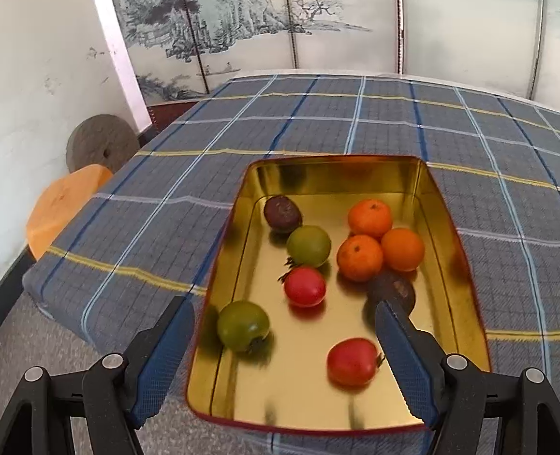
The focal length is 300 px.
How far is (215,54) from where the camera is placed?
48.17 inches

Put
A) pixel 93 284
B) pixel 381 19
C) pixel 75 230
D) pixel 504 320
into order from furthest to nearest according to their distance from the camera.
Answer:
1. pixel 381 19
2. pixel 75 230
3. pixel 93 284
4. pixel 504 320

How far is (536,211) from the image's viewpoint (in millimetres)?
251

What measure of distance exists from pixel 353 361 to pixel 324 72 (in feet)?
2.107

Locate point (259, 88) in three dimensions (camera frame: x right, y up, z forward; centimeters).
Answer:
(-4.5, 30.2, 59.4)

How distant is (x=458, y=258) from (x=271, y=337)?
15.0 centimetres

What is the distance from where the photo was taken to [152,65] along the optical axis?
135.1cm

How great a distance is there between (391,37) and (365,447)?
3.452 ft

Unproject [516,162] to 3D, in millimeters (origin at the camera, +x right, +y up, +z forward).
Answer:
(334, 90, 315)

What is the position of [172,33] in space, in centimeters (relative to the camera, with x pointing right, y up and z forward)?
(-53.8, 96.1, 118.0)

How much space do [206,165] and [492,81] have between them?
3.163 feet

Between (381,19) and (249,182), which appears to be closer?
(249,182)

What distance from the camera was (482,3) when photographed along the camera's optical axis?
0.546m

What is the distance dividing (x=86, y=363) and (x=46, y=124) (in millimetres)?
1145

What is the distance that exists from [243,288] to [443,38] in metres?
0.966

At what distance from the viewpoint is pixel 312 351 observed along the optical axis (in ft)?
0.657

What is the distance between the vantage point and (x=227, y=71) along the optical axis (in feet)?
4.190

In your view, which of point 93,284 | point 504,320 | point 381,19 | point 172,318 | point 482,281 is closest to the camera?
point 172,318

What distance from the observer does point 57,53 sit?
995 millimetres

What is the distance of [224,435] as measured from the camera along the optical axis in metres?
0.652

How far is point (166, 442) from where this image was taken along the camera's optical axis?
63.7 cm

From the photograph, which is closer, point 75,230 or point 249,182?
point 249,182

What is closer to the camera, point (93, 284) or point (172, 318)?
point (172, 318)
